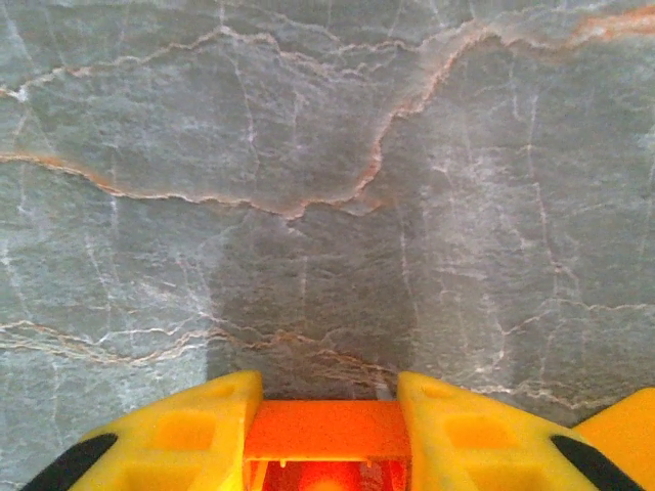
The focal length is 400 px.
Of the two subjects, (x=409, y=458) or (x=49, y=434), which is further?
(x=49, y=434)

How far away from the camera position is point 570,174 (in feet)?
0.285

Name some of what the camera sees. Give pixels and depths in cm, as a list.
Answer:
- yellow lego (626, 428): 8.6 cm
- small orange lego (322, 439): 7.7 cm

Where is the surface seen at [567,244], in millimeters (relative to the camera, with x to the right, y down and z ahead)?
(53, 1, 89)

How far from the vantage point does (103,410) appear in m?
0.099

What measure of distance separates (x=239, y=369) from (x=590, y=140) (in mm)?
95

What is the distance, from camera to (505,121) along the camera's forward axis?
0.086 m

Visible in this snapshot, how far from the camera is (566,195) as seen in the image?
8.7 centimetres

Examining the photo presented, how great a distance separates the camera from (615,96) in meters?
0.084

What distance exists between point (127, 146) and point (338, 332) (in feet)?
0.212

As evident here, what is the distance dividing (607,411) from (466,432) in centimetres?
4.5

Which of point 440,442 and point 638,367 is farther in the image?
point 638,367

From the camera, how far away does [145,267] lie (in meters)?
0.094

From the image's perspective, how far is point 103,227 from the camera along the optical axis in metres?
0.093

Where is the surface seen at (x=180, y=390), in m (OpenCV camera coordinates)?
(-0.037, 0.036, 0.098)

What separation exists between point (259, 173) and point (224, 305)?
0.032m

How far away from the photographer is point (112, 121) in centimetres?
9.0
